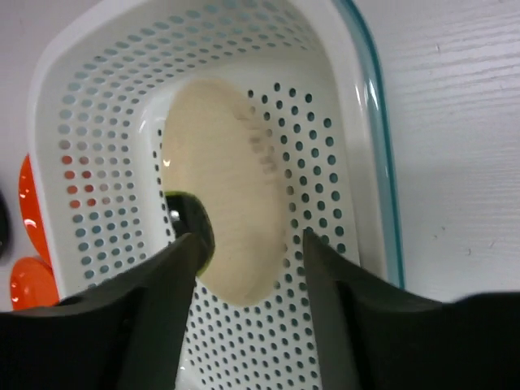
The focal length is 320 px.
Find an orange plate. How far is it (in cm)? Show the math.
Pixel: (31, 215)
Opposite edges: (21, 166), (39, 255)
Span in pixels = √((39 - 21)² + (255 - 166)²) = 91 px
Real span ≈ 11.3 cm
Distance = focal length × real span / span in pixels = 320 × 11.3 / 91 = 39.7 cm
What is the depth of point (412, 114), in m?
0.19
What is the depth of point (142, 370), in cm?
8.6
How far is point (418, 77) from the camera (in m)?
0.18
